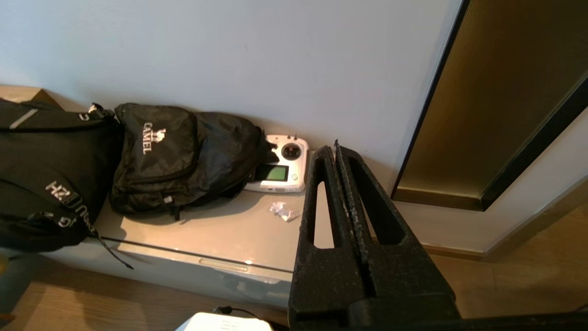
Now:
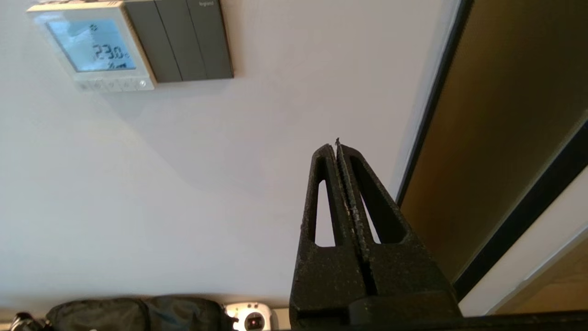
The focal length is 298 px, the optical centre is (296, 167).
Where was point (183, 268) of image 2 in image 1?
[232, 73]
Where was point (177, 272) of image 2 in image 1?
[225, 79]
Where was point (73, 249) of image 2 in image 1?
[134, 28]
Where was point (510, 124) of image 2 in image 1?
out of view
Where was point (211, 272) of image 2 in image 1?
[257, 84]
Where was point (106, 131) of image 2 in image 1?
out of view
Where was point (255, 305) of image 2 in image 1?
[294, 138]
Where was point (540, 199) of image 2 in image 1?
out of view
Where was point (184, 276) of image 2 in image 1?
[231, 87]
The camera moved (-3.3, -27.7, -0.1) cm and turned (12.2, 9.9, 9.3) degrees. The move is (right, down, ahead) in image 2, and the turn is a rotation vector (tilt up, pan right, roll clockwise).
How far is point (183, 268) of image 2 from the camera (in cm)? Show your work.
In image 1: (232, 73)
Lens distortion: small
With the camera's turn undone = (232, 73) rotated by (-12.2, -9.9, -9.3) degrees = (170, 152)
Disparity in y = 152 − 268 = -116 px
Pixels from centre = 152 − 167 = -15 px
Depth = (focal length × move down − pixels from centre × move ahead) / disparity = (298 × (-27.7) − (-15) × (-0.1)) / (-116) = (-8254.6 − 1.5) / (-116) = -8256.1 / (-116) = 71.2 cm
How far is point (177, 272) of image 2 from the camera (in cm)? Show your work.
In image 1: (225, 79)
Lens distortion: small
With the camera's turn undone = (225, 79) rotated by (-12.2, -9.9, -9.3) degrees = (163, 158)
Disparity in y = 158 − 272 = -114 px
Pixels from centre = 158 − 167 = -9 px
Depth = (focal length × move down − pixels from centre × move ahead) / disparity = (298 × (-27.7) − (-9) × (-0.1)) / (-114) = (-8254.6 − 0.9) / (-114) = -8255.5 / (-114) = 72.4 cm
